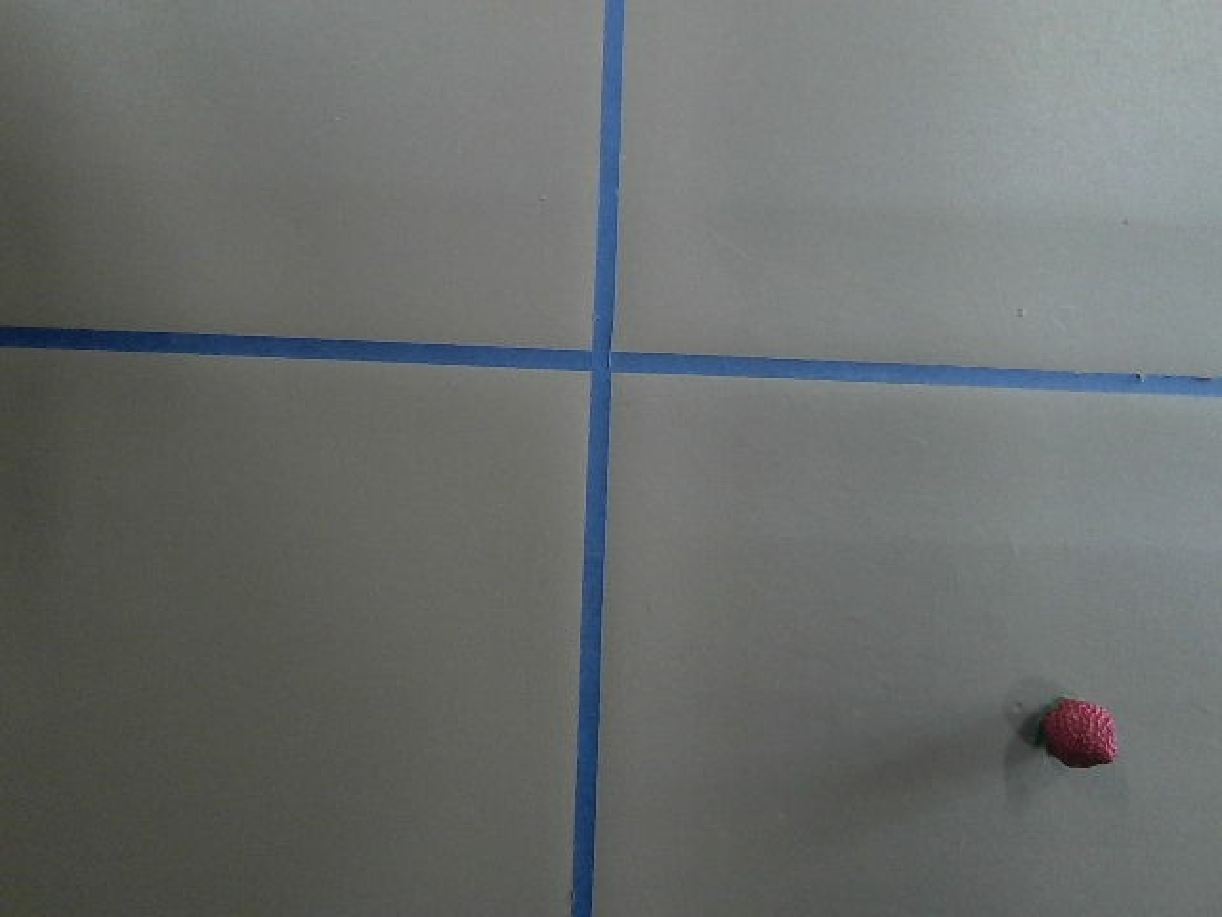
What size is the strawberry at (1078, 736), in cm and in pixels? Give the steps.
Real span ≈ 3.0 cm
Opposite edges: (1078, 700), (1078, 767)
Apparent span = 767 − 700 = 67 px
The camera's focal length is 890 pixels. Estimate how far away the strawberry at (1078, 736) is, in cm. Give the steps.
Depth = focal length × real span ÷ apparent span = 890 × 3.0 ÷ 67 = 39.9 cm
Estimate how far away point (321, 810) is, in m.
0.414
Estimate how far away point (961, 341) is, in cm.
43.7
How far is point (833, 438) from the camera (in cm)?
43.3
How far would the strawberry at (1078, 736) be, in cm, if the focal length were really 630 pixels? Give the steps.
Depth = focal length × real span ÷ apparent span = 630 × 3.0 ÷ 67 = 28.2 cm
